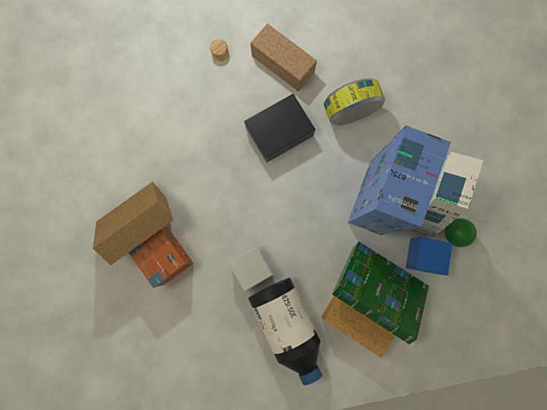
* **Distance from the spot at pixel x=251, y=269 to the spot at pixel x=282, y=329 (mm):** 91
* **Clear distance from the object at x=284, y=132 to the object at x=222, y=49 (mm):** 114
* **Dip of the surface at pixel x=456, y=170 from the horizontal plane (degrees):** 13
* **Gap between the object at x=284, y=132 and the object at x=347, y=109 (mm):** 24
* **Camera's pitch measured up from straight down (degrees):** 7
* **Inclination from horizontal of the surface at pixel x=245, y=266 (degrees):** 0
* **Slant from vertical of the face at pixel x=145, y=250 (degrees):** 90
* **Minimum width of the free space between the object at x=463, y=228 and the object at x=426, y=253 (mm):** 6
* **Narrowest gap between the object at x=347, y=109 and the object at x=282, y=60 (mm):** 48
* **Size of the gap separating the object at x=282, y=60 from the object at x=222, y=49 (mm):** 37
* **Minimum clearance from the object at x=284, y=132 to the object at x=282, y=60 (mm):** 19
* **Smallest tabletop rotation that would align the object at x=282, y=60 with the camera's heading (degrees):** 48
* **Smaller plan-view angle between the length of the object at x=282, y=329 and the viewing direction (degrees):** 23
